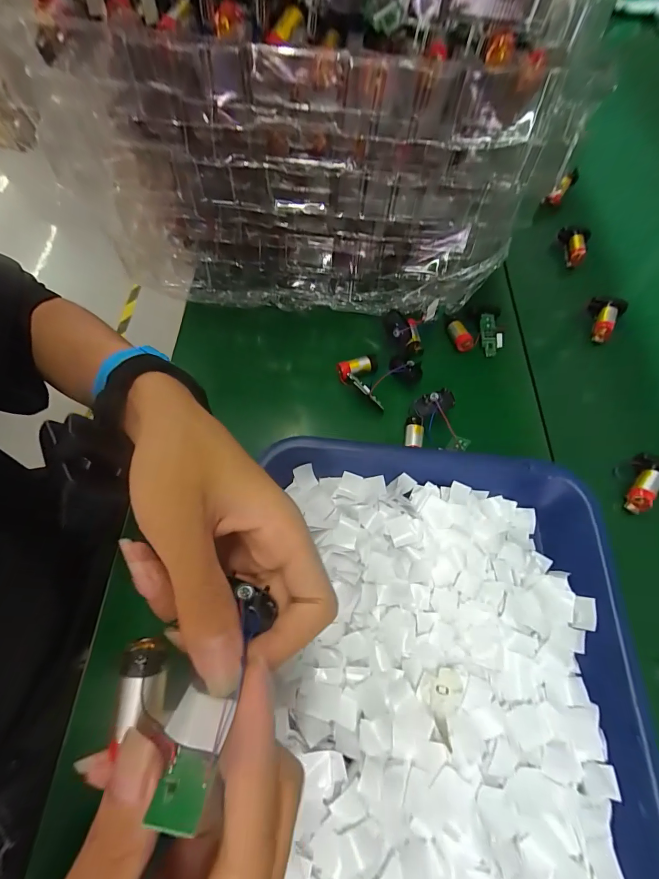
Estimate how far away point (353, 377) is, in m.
0.316
